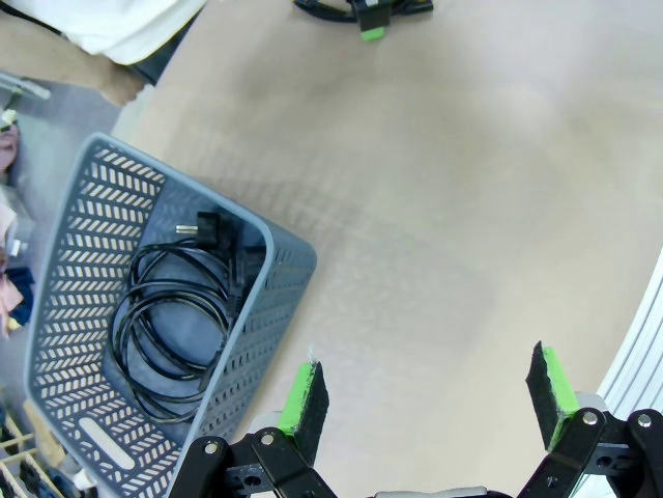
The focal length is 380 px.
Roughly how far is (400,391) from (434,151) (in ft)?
0.730

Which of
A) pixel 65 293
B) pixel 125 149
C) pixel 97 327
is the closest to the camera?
pixel 125 149

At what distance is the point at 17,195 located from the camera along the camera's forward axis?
1843 mm

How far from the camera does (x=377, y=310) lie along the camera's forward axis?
1.105 ft

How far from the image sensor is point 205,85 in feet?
1.287

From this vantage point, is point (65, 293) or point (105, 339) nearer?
point (65, 293)

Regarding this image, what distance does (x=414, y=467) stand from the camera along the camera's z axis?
1.056 ft

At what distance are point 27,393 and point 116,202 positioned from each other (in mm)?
246

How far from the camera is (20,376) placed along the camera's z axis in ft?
6.213

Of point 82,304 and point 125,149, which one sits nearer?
point 125,149

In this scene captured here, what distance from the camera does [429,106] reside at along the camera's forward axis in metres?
0.328

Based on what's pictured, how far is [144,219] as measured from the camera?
39.0 cm

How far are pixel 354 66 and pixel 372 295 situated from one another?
22.7 centimetres

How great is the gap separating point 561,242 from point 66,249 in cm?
46.8

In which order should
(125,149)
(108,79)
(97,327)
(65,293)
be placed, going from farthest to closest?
(108,79) > (97,327) > (65,293) > (125,149)

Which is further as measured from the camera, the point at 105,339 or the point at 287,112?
the point at 105,339

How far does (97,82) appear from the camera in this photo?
0.439 m

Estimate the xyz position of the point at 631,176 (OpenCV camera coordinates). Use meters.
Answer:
(0.290, -0.075, 0.275)

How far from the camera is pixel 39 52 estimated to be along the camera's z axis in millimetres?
330

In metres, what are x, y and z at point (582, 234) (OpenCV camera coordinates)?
(0.229, -0.018, 0.290)

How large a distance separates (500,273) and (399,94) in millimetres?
192

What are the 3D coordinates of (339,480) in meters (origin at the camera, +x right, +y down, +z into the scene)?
(0.007, 0.233, 0.340)

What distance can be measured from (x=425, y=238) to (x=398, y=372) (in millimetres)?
125
